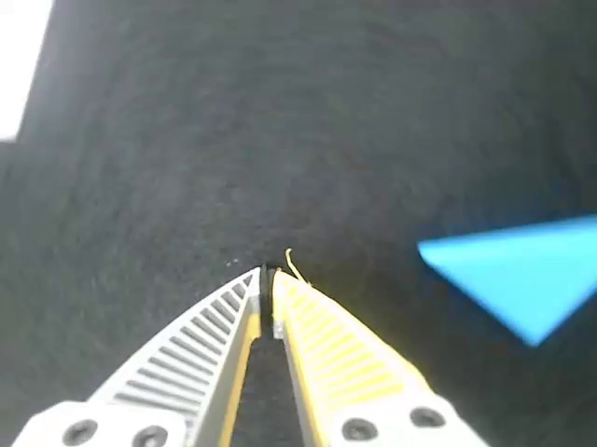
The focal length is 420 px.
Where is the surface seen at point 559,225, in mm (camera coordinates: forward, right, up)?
(109, 69, -2)

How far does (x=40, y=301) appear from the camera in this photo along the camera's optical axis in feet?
0.443

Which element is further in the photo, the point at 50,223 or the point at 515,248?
the point at 50,223

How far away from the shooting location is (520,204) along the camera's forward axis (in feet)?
0.357

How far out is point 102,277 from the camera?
13.0 cm

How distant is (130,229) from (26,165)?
3.5cm

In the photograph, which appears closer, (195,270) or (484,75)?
(484,75)

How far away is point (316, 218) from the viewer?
11.7cm

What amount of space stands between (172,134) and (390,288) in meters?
0.074

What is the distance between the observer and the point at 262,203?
118 millimetres

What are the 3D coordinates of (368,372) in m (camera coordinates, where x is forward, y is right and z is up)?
(0.086, 0.016, -0.031)

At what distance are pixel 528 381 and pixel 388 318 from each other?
4.2 centimetres

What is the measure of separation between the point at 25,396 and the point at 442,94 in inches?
6.44

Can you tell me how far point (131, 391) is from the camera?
0.081 metres

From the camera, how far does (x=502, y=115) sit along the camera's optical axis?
104 mm

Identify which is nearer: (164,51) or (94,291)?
(164,51)

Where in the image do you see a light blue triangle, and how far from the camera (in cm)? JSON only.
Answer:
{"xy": [519, 274], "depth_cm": 10.8}

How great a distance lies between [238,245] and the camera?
4.81 inches
